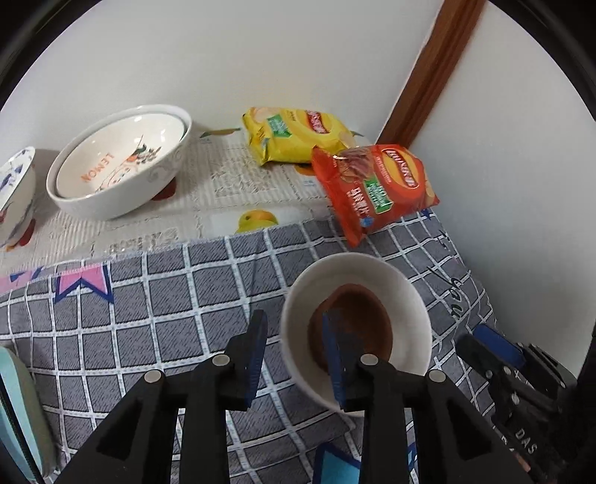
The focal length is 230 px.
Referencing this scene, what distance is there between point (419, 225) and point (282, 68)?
33.0 centimetres

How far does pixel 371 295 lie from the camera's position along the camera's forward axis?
17.4cm

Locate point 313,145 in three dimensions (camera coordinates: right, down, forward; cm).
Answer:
(2.5, -15.1, 28.0)

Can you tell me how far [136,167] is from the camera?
0.23m

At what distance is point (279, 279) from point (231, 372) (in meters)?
0.14

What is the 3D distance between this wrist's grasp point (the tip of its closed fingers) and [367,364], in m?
0.06

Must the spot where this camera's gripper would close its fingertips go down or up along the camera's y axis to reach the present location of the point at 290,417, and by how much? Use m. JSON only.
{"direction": "down", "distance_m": 0.090}

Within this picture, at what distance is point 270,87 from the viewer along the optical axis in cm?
29.6

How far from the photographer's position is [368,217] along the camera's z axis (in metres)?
0.23

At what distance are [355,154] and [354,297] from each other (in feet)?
0.55

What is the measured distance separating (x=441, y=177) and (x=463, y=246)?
159 mm

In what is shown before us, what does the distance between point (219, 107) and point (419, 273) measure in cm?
38.1

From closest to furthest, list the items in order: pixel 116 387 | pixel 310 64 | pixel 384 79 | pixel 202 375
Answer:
pixel 202 375 < pixel 116 387 < pixel 310 64 < pixel 384 79

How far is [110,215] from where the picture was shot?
17.5 cm

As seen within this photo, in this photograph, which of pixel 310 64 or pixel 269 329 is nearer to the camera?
pixel 269 329

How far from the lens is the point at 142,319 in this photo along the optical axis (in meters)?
0.16

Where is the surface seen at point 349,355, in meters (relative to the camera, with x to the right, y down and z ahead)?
(0.021, 0.037, 0.081)

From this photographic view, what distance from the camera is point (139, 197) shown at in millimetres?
181

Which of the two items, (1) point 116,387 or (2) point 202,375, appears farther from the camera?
(1) point 116,387

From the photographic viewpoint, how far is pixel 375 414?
0.05 metres

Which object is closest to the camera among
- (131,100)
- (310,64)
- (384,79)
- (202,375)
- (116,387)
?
(202,375)

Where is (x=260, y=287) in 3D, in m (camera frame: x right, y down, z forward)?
(-0.030, 0.025, 0.201)

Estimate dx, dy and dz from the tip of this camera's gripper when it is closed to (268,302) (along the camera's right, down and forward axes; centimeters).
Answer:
(-2.3, 0.4, 6.6)

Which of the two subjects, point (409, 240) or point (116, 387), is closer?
point (116, 387)

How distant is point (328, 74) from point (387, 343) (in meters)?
0.41

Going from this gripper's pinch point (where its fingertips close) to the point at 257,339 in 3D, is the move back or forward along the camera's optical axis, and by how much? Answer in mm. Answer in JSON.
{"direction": "back", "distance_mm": 36}

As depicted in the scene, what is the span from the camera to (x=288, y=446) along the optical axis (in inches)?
5.20
